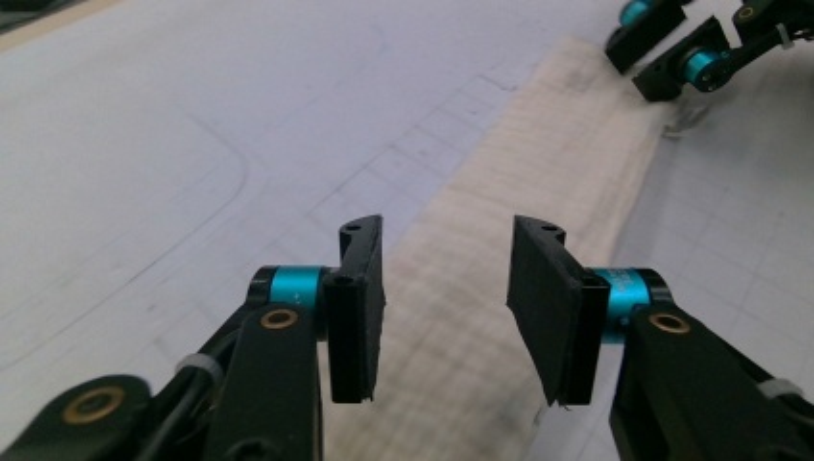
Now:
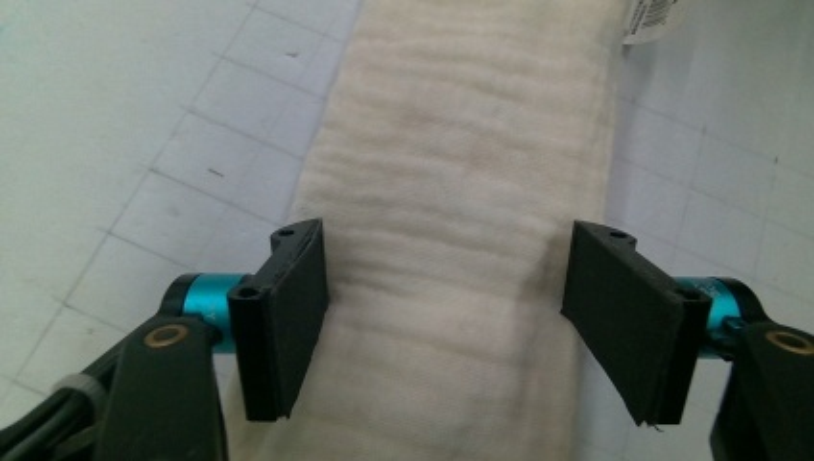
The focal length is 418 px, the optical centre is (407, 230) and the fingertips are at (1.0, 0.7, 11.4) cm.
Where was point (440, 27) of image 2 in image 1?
[555, 107]
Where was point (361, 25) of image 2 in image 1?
[512, 101]
